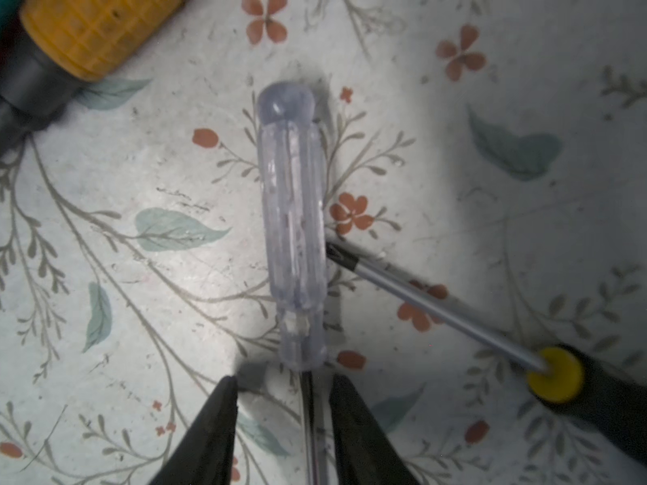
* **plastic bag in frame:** N.
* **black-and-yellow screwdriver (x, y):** (558, 374)
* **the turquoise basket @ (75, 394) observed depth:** Not in the image.
